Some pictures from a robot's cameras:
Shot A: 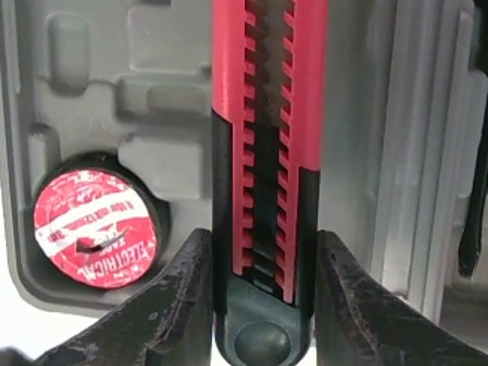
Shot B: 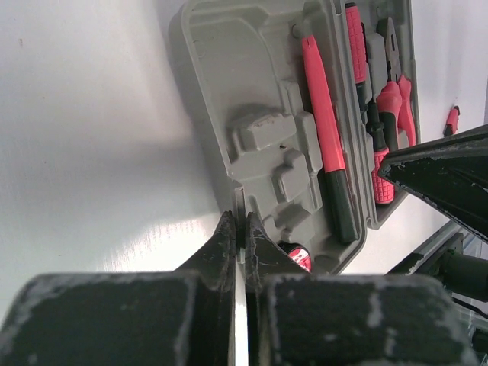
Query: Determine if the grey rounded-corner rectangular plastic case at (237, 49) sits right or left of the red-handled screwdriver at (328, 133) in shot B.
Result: Left.
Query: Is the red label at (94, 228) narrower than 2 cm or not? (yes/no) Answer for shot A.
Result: No.
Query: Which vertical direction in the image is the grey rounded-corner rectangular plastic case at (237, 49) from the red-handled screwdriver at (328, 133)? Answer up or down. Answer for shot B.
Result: Up.
